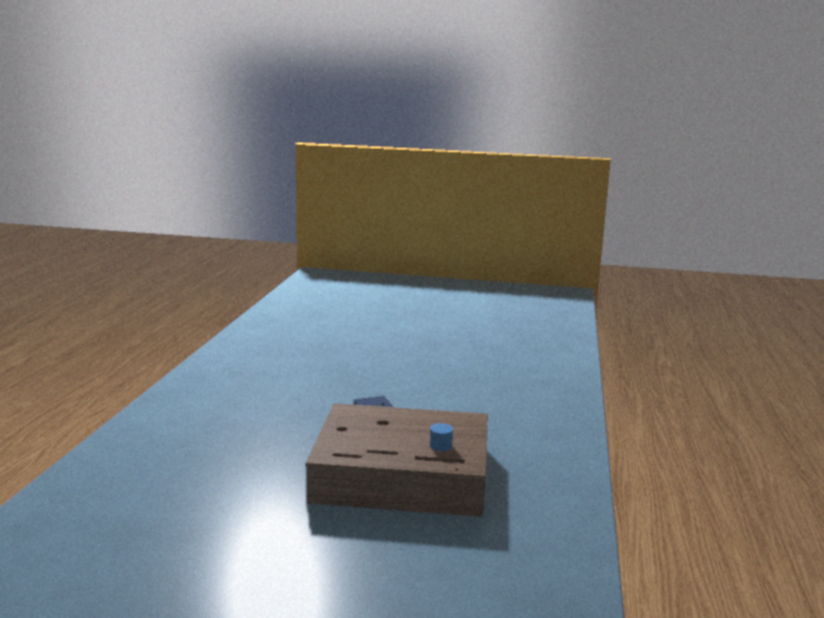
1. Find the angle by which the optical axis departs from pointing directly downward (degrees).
73°
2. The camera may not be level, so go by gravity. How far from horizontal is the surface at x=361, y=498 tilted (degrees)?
90°
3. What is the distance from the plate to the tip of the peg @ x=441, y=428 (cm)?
2.1 centimeters
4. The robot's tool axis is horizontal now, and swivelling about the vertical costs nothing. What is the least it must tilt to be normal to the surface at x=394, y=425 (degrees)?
89°
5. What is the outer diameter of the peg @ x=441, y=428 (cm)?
2.4 centimeters
